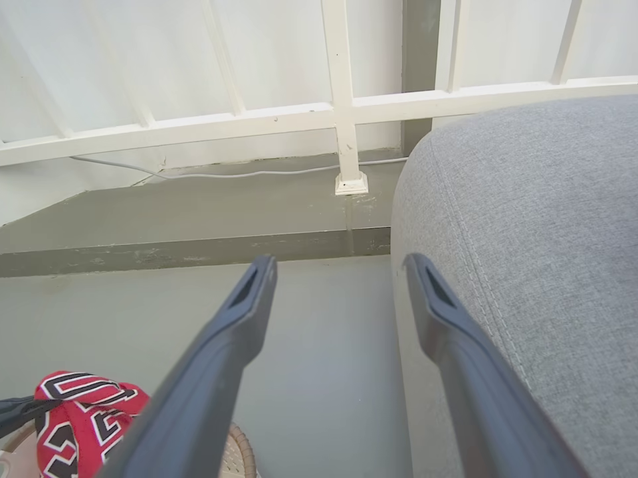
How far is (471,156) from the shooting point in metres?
0.27

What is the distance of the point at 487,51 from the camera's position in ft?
2.37

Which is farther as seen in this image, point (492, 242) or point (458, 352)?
point (492, 242)

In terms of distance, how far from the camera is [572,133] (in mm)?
245

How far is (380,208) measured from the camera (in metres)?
0.65

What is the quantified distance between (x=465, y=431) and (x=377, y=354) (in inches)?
18.25

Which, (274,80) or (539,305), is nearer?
(539,305)

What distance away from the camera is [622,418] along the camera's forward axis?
0.380 feet

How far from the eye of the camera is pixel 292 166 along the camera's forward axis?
843 mm

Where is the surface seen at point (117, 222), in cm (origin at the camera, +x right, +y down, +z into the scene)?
(-46.2, -3.7, 75.5)

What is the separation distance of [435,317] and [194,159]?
3.272ft

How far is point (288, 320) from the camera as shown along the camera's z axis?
1.877 ft

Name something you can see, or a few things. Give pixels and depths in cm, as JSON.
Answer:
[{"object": "seat", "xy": [568, 233], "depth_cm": 18.0}]

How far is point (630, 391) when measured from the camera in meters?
0.12

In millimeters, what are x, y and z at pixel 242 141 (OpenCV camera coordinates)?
(-211, -272, 913)

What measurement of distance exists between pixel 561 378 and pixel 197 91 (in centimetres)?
93.6

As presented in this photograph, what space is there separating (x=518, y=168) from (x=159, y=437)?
0.878 feet

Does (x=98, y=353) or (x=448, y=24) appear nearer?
(x=98, y=353)
